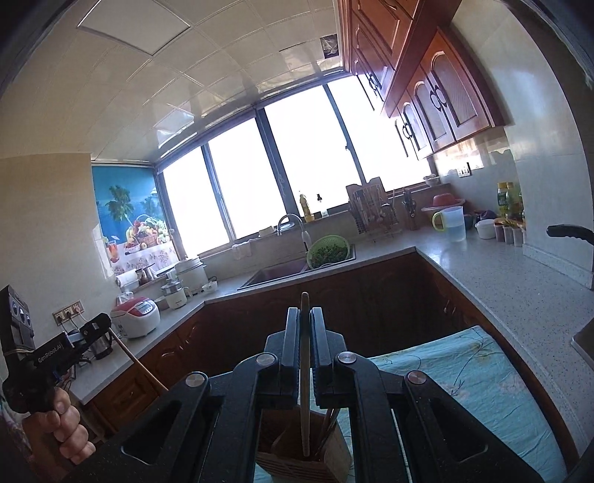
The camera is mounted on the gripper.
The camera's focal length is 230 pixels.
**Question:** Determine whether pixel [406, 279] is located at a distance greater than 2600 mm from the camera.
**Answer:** No

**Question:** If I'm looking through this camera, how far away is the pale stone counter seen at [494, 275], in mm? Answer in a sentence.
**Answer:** The depth is 505 mm.

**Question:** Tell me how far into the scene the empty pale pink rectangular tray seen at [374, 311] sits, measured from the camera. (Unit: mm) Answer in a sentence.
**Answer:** I can't spot any empty pale pink rectangular tray.

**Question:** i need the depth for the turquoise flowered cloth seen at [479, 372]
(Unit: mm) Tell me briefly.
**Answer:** 303 mm from the camera.

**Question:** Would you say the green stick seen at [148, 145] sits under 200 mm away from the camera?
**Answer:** I can't find the green stick in this picture.

